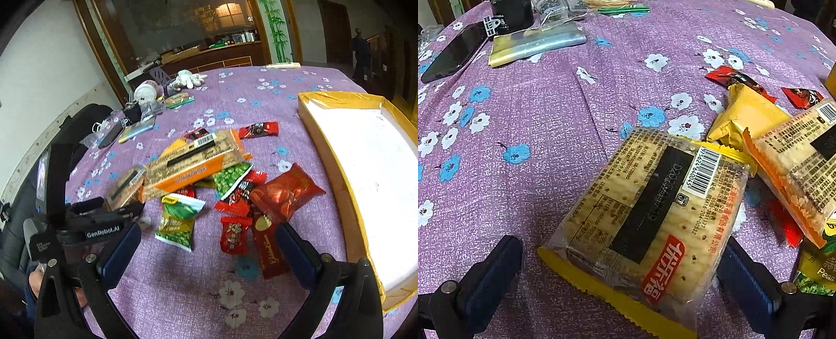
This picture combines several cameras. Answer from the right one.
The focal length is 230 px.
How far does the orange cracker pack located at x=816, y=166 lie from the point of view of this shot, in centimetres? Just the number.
8.9
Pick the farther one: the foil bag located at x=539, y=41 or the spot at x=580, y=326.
foil bag located at x=539, y=41
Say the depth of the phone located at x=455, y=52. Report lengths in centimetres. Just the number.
21.7
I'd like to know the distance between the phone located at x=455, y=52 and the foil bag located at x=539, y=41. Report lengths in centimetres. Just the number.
13.2
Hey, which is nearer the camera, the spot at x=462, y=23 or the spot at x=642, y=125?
spot at x=642, y=125
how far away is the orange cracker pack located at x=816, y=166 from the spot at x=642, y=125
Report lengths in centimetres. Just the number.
11.2
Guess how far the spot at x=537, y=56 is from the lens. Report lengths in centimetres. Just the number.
20.7
